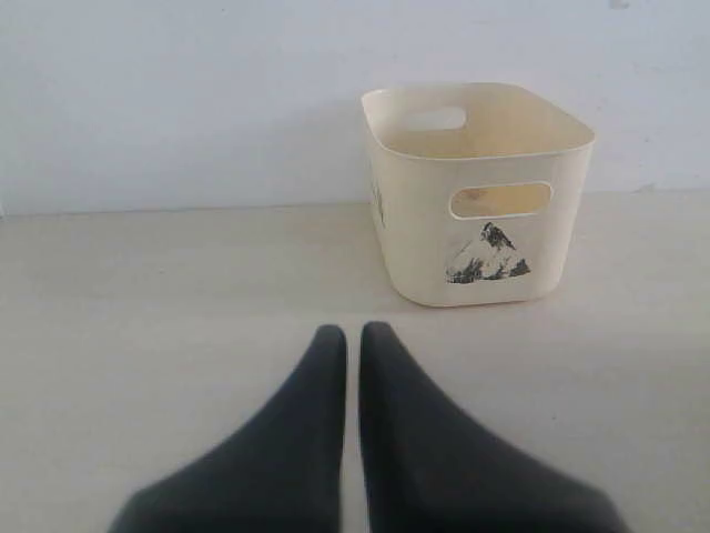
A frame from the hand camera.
1. Could you tell me how far apart pixel <226, 204> and pixel <447, 97> really are?
a. 1.725 m b. 0.971 m c. 0.547 m d. 0.308 m
d
2. If I'm looking through this camera, how far away is pixel <369, 208>?
a. 1.138 m b. 1.879 m c. 3.102 m d. 0.689 m
d
3. which is deeper pixel <94, 305> or pixel <447, 97>
a. pixel <447, 97> b. pixel <94, 305>
a
4. Depth reading at pixel <393, 159>?
a. 0.427 m b. 0.207 m c. 0.101 m d. 0.049 m
a
